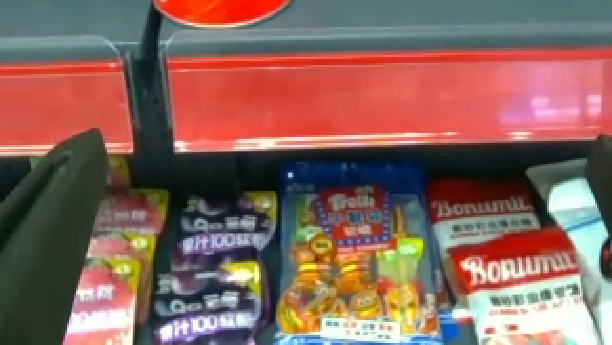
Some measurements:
Q: From the camera's point of view, how much farther is the surface at <56, 69> than the surface at <27, 206>? No need to be exact.
A: About 145 mm.
Q: What's the depth to the surface at <65, 60>? No need to be exact.
A: 246 mm.
Q: Which object has the greater depth, the surface at <128, 244> or the surface at <527, 16>?
A: The surface at <128, 244> is more distant.
Q: Checking: how far is the surface at <571, 121> from my camera right now? No need to be exact.
A: It's roughly 257 mm from the lens.
Q: Compute the norm of the vector from the surface at <571, 121> to the surface at <56, 69>. No need to be exact.
A: Roughly 208 mm.
Q: Please tell me the depth of the surface at <163, 98> as seen from the camera. No need to be exact.
A: About 259 mm from the camera.
Q: What's the 3D distance the surface at <527, 16> to the surface at <27, 206>? No need to be exact.
A: approx 226 mm
